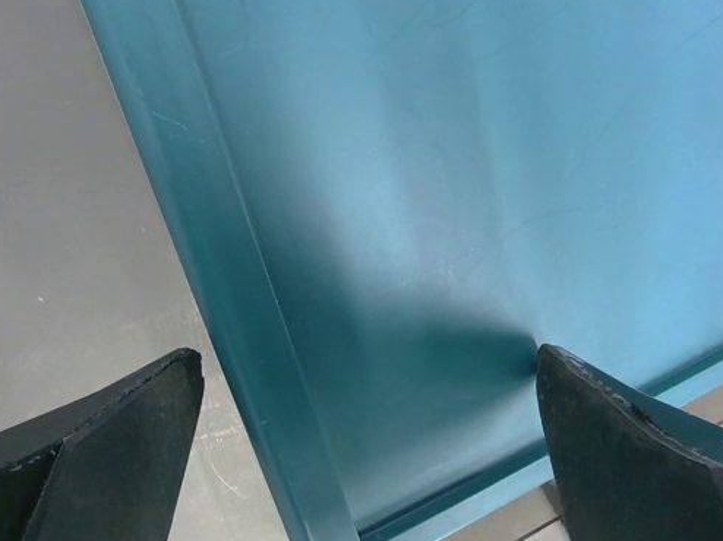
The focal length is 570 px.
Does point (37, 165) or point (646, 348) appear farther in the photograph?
point (37, 165)

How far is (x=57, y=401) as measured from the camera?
0.837ft

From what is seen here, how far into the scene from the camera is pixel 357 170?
0.12 metres

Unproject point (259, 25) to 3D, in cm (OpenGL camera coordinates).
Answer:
(-1.9, 4.6, -10.9)

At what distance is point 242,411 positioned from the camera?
0.393 ft

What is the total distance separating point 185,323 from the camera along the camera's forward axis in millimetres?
270

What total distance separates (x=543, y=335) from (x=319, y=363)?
0.06 meters

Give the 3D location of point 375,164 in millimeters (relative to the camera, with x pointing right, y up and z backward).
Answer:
(3, 22, -121)

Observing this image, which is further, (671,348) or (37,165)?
(37,165)

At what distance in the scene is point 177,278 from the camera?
26.5 centimetres

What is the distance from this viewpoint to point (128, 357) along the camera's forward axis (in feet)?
0.86

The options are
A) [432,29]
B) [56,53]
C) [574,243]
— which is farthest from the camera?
[56,53]

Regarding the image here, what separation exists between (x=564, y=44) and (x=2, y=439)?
13.8cm

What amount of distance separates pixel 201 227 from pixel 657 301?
0.409 ft

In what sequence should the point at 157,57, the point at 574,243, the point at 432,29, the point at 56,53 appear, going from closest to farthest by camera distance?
1. the point at 157,57
2. the point at 432,29
3. the point at 574,243
4. the point at 56,53

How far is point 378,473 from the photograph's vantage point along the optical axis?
5.26 inches

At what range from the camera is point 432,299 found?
0.13 m

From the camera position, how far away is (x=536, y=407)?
148mm

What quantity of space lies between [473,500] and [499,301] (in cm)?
5.2

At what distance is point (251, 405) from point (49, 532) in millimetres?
45

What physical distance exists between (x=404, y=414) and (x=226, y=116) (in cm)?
7.7

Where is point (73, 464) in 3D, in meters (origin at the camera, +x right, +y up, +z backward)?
(-0.044, -0.030, -0.086)

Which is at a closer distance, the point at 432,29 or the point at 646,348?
the point at 432,29
